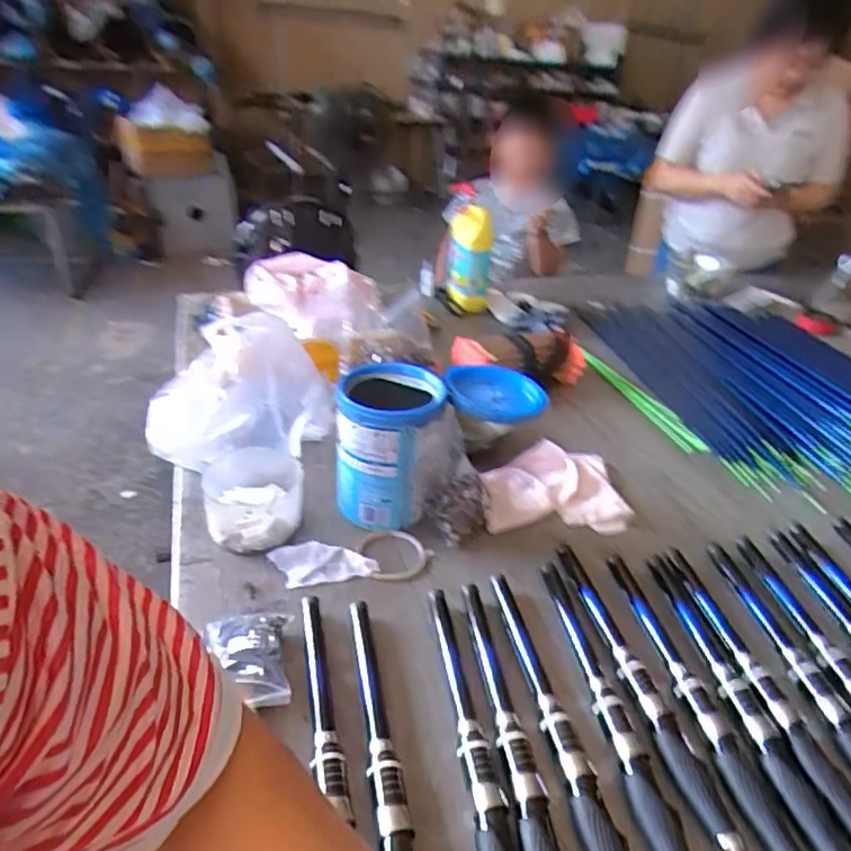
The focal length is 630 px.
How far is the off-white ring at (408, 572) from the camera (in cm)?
75.5
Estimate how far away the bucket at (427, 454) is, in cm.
80.6
